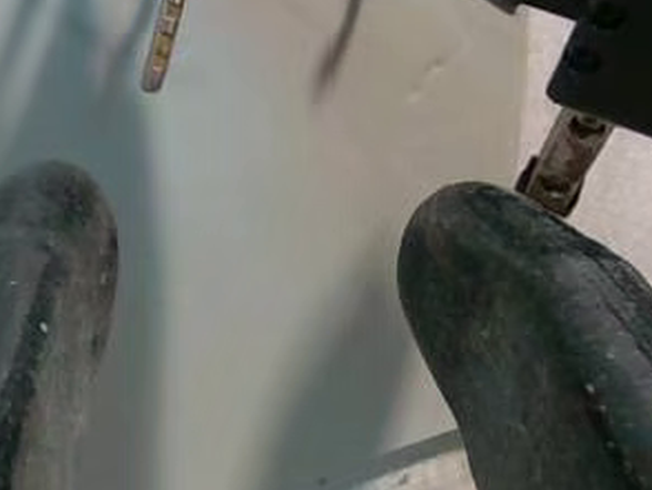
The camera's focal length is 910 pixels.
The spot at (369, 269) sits 260 millimetres from the camera.
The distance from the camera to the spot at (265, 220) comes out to 231 millimetres.
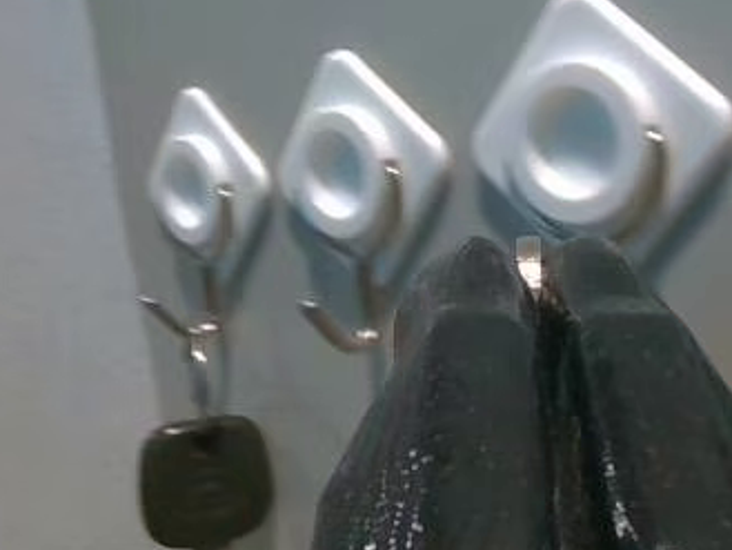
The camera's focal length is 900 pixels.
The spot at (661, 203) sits 149 millimetres from the camera.
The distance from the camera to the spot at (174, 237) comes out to 255 millimetres.
